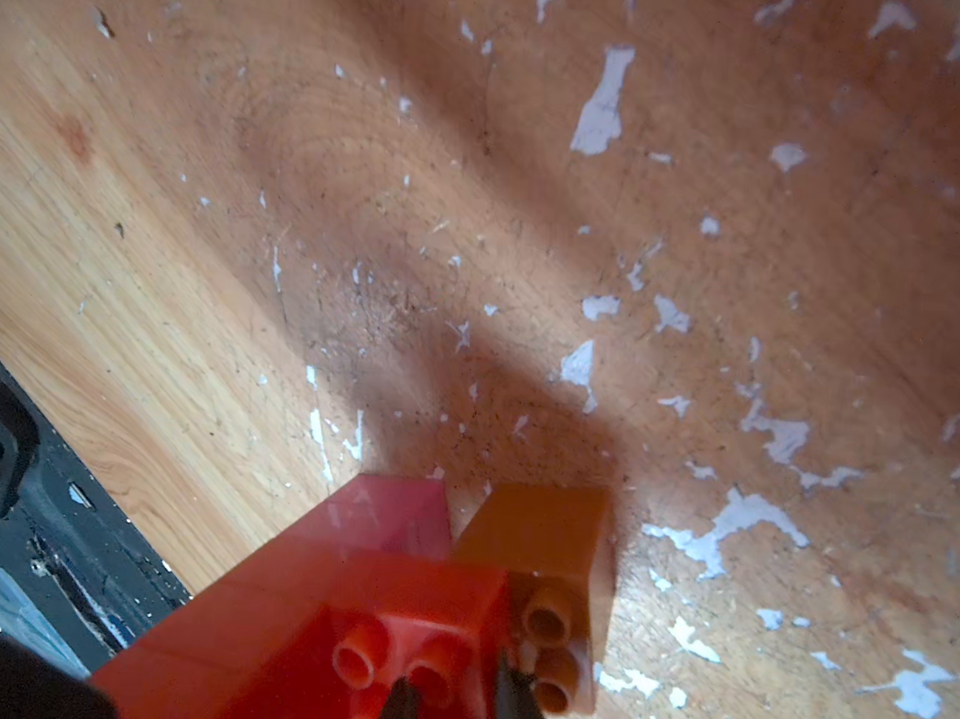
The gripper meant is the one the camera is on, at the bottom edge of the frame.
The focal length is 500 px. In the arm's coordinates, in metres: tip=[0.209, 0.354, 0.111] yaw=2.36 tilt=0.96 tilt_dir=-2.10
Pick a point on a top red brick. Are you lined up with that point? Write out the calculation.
Top red brick: pixel (303, 637)
Going straight down, the gripper lands at: (463, 704)
Offset right in the image ~ -0.028 m
Offset up in the image ~ 0.011 m
Image right, in the arm's axes = (cos(yaw), sin(yaw)) = (cos(2.36), sin(2.36)) = (-0.710, 0.704)
Image up, in the arm's axes = (-sin(yaw), cos(yaw)) = (-0.704, -0.710)
Move = offset right * image right + offset up * image up = -0.028 * (-0.710, 0.704) + 0.011 * (-0.704, -0.710) = (0.012, -0.028) m
New position = tip + move = (0.209, 0.354) + (0.012, -0.028) = (0.221, 0.326) m
Distance to move = sqrt(0.012**2 + (-0.028)**2) = 0.030 m
Lined up (within 0.02 m)? 0.030 >= 0.02, so no
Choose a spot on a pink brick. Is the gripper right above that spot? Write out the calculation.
Pink brick: pixel (395, 514)
Going straight down, the gripper lands at: (463, 704)
Offset right in the image ~ -0.024 m
Offset up in the image ~ 0.041 m
Image right, in the arm's axes = (cos(yaw), sin(yaw)) = (cos(2.36), sin(2.36)) = (-0.710, 0.704)
Image up, in the arm's axes = (-sin(yaw), cos(yaw)) = (-0.704, -0.710)
Move = offset right * image right + offset up * image up = -0.024 * (-0.710, 0.704) + 0.041 * (-0.704, -0.710) = (-0.012, -0.046) m
New position = tip + move = (0.209, 0.354) + (-0.012, -0.046) = (0.197, 0.308) m
Distance to move = sqrt((-0.012)**2 + (-0.046)**2) = 0.048 m
Lined up (within 0.02 m)? 0.048 >= 0.02, so no
